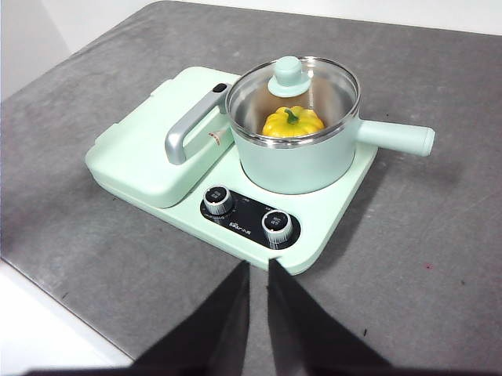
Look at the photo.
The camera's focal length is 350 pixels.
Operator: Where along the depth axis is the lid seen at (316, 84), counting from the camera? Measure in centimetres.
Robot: ~43.6 cm
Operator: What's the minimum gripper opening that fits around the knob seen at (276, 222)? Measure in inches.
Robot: ~1.2 in
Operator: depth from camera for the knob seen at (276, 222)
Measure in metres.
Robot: ~0.394 m
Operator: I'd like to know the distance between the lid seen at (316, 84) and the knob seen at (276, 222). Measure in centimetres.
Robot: ~18.0 cm
